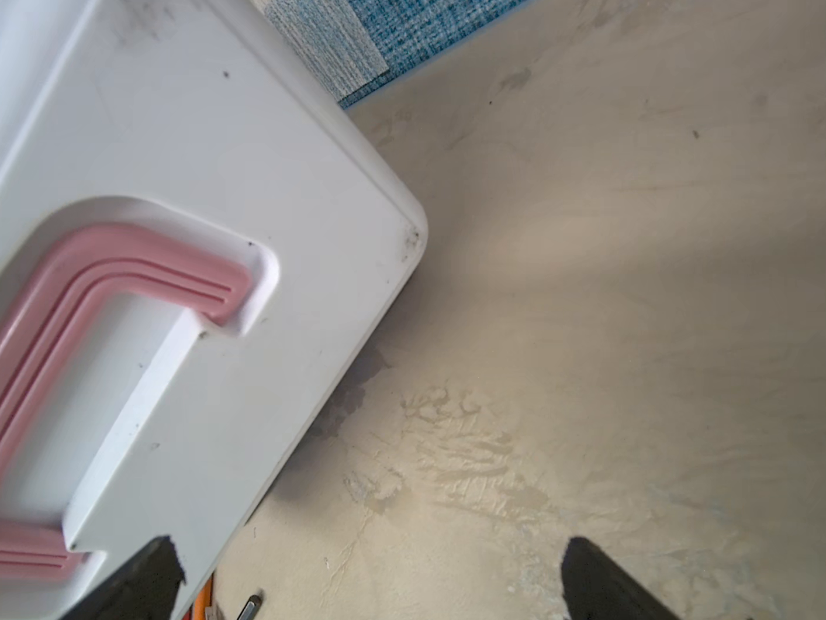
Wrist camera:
### Would the hand remain short of the pink handle following a 16 cm forward move along its axis?
nope

### how far up or down should you move the gripper, in its own frame, to line up on the pink handle?
5.0 cm up

### Q: lateral offset of the pink handle from the end effector's fingertips.
8.5 cm to the left

